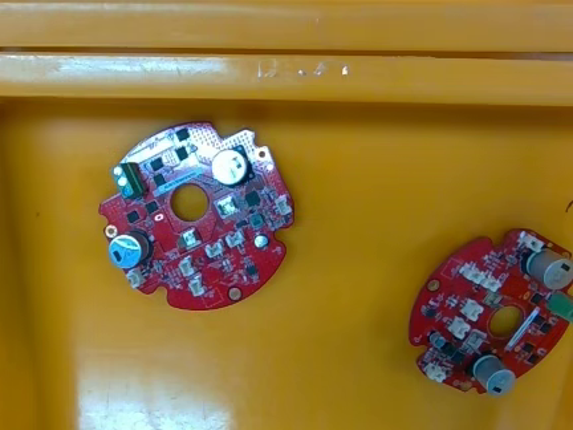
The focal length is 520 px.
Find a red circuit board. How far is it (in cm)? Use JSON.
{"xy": [454, 316], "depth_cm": 26.3}
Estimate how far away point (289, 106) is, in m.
0.245
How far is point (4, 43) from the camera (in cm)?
18.2
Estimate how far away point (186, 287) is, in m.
0.264
